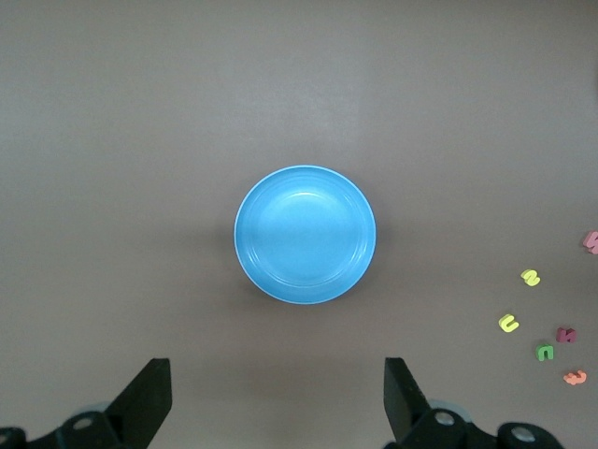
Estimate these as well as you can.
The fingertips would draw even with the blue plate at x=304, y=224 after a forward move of 14.3 inches.
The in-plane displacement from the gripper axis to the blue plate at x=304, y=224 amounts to 0.5 inches to the right and 1.4 inches up.
